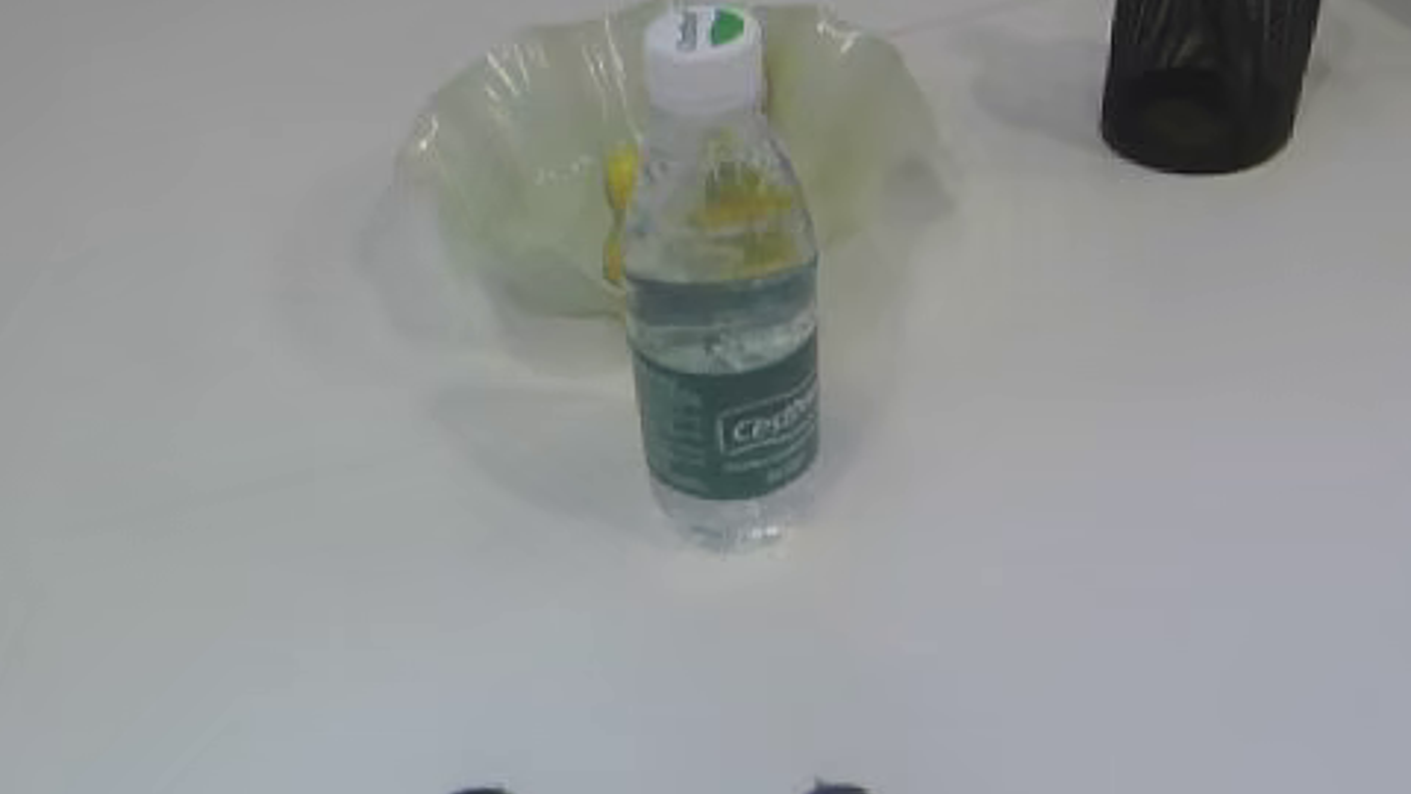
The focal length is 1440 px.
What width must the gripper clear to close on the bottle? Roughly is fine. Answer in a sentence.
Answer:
The bottle measures 5 centimeters across.
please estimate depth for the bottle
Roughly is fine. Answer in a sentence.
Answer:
Measured from the camera, the bottle is 37 centimeters away.
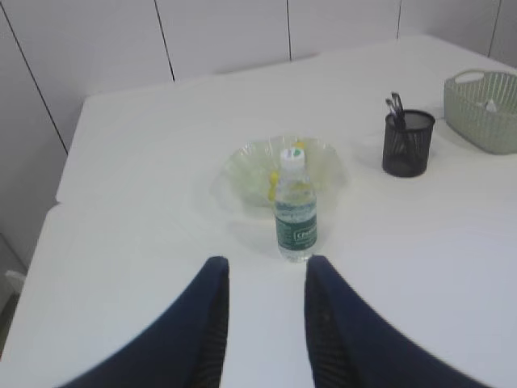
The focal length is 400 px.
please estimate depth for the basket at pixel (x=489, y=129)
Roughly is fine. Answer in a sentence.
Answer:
Measured from the camera, the basket at pixel (x=489, y=129) is 70 centimeters away.
